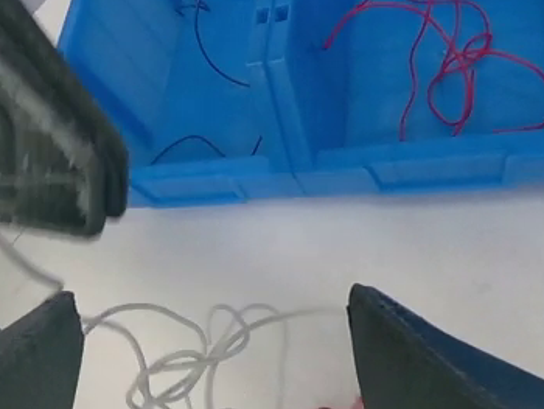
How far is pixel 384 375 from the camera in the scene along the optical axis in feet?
0.402

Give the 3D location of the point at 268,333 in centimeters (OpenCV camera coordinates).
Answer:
(-0.3, 7.9, 36.8)

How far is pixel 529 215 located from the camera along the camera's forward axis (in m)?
0.347

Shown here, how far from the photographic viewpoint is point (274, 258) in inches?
15.34

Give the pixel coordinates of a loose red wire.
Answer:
(453,52)

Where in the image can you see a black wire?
(198, 3)

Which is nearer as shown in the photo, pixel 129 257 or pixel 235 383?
pixel 235 383

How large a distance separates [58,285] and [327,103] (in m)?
0.238

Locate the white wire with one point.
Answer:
[188, 394]

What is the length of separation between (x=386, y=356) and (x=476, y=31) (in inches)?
13.40

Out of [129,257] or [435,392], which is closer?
[435,392]

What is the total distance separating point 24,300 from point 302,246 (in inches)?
8.75

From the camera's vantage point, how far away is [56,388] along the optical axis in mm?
122

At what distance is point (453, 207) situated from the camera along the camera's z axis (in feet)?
1.195

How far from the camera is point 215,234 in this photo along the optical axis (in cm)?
41.4

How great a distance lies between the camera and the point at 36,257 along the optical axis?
46.3 cm

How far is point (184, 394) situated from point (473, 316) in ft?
0.577

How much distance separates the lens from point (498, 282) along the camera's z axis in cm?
33.7

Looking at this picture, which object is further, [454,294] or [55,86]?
[454,294]

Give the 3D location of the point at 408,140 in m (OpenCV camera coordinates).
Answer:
(0.084, -0.040, 0.391)
